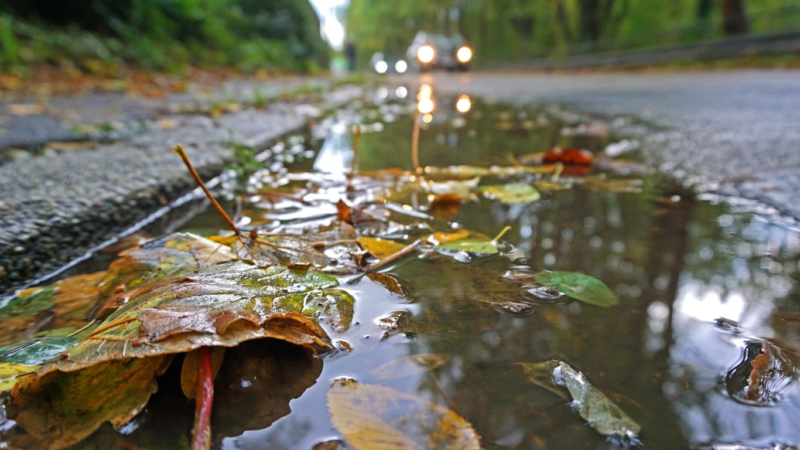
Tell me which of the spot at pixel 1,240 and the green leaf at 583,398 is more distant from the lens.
The spot at pixel 1,240.
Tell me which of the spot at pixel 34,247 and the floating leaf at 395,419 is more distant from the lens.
The spot at pixel 34,247.
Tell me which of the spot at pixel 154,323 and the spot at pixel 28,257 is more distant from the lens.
The spot at pixel 28,257.
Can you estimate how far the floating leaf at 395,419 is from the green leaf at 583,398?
About 4 inches.
